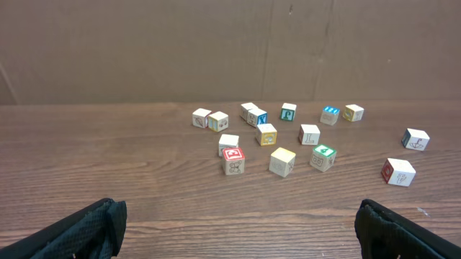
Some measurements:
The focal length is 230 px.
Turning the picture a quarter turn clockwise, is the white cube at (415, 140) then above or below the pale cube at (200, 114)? Below
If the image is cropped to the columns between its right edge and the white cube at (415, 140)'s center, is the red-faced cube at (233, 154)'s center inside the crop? No
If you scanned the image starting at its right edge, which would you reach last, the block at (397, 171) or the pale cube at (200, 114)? The pale cube
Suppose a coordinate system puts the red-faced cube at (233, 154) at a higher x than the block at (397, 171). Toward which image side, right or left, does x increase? Left
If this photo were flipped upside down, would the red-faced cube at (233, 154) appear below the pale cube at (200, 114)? No
